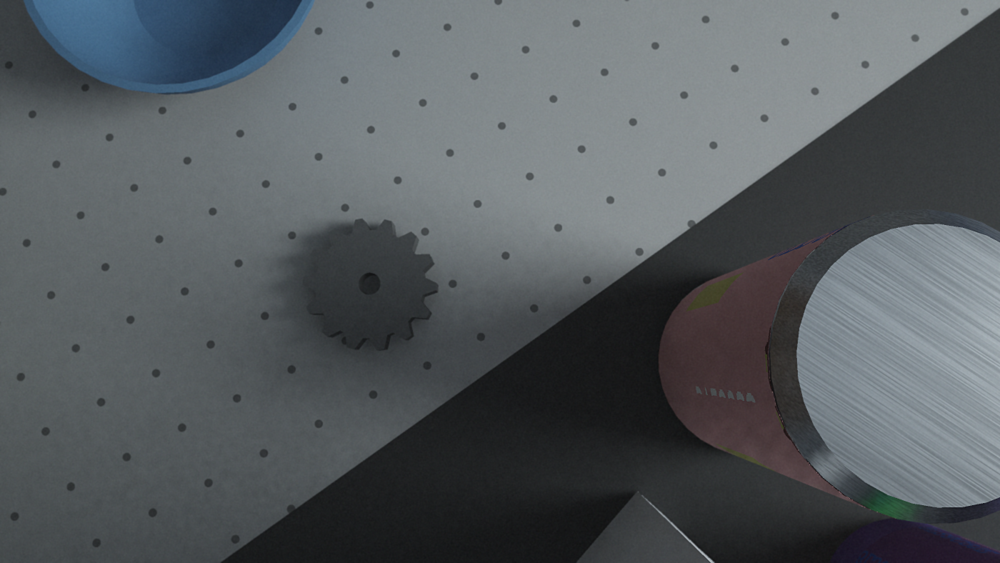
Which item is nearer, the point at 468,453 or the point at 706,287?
the point at 706,287

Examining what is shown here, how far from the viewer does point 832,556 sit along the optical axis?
0.865 ft

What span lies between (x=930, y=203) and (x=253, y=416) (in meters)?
0.267

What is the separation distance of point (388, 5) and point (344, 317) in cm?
12.4

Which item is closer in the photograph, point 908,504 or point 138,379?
point 908,504

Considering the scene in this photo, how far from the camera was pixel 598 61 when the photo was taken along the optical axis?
285 millimetres

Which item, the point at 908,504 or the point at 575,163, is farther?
the point at 575,163

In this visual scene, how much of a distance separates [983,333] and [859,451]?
1.41 inches

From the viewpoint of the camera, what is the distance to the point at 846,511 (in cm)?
26.5

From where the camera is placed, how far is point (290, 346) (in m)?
0.274

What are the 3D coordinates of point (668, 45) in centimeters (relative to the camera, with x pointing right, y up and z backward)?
(6.6, 9.2, -28.6)

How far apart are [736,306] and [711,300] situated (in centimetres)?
3.1

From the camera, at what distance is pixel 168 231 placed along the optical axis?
0.279 m

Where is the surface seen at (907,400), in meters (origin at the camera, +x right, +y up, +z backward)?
(0.083, -0.024, -0.150)

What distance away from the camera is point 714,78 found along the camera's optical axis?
284mm

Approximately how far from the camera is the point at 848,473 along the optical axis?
149mm

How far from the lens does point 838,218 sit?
0.910 feet
